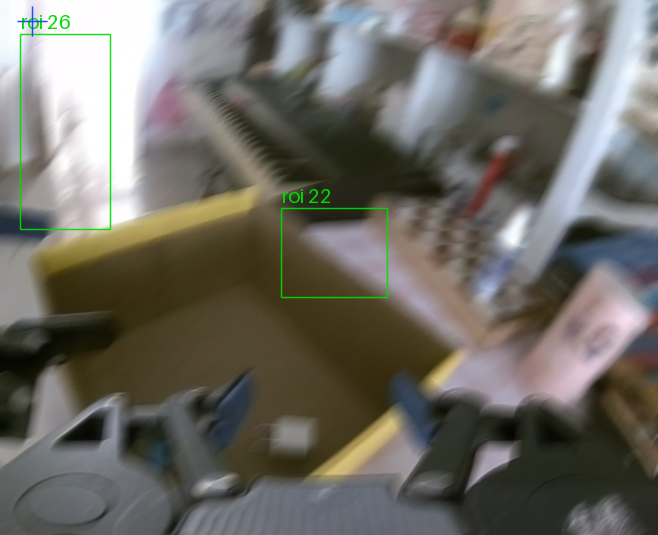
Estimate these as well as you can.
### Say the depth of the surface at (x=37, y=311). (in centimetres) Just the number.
113.4

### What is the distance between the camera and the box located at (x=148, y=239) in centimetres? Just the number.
27.8

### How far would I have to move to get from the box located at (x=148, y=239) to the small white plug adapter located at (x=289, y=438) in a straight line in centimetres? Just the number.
19.4

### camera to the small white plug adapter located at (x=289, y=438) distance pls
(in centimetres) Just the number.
24.7

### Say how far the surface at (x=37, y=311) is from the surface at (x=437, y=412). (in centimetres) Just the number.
160.1

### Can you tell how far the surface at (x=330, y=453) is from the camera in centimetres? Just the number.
27.1

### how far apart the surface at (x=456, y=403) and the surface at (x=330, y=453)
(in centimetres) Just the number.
21.9

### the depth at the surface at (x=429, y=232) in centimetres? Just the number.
50.8

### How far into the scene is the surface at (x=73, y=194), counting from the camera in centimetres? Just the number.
178.3

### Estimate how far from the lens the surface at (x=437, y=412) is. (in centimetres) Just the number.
9.2

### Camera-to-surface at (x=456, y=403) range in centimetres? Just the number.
8.7

